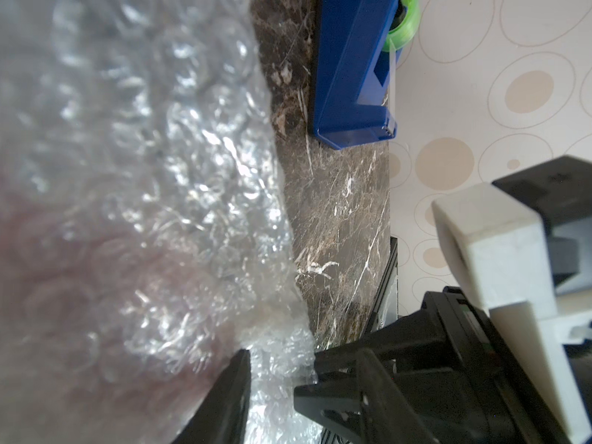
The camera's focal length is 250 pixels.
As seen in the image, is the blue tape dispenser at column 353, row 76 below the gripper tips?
Nope.
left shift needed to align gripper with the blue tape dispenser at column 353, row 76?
Nope.
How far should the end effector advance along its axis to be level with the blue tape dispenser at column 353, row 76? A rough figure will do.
16 centimeters.
